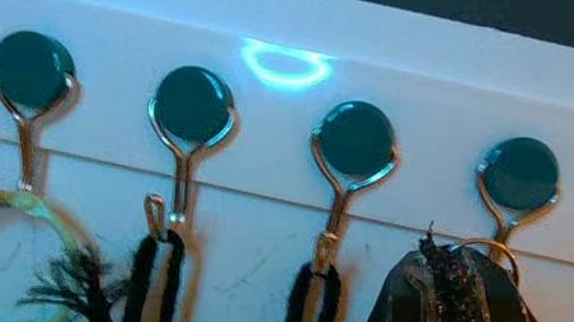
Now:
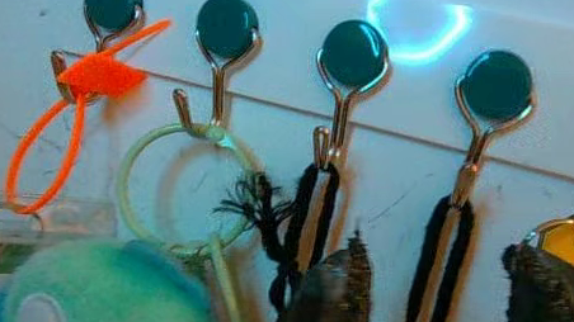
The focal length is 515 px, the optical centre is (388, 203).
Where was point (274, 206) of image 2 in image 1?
[105, 286]
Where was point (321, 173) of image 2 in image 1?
[161, 243]
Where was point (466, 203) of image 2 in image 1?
[330, 270]
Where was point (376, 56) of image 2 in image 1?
[220, 107]
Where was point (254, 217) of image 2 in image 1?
[79, 302]
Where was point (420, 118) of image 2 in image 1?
[275, 176]
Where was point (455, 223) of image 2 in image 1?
[320, 291]
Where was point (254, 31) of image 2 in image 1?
[68, 75]
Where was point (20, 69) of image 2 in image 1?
out of view
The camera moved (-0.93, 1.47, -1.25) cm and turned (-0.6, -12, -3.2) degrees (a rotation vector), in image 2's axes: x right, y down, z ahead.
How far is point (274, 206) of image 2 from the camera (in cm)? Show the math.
Same point in image 1: (105, 286)
Lens distortion: small
Corrected for the turn = (105, 286) rotated by (0.6, 12, 3.2) degrees = (229, 262)
Parallax in y = 262 - 206 = 56 px
Pixels from centre = 262 - 203 = 59 px
Depth = (focal length * move down - pixels from centre * move ahead) / parallax = (515 * 1.47 - 59 * (-1.25)) / 56 = (757.05 - (-73.75)) / 56 = 830.8 / 56 = 14.8 cm
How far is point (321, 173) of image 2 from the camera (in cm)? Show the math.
Same point in image 1: (161, 243)
Lens distortion: small
Corrected for the turn = (161, 243) rotated by (0.6, 12, 3.2) degrees = (279, 226)
Parallax in y = 226 - 173 = 53 px
Pixels from centre = 226 - 203 = 23 px
Depth = (focal length * move down - pixels from centre * move ahead) / parallax = (515 * 1.47 - 23 * (-1.25)) / 53 = (757.05 - (-28.75)) / 53 = 785.8 / 53 = 14.8 cm
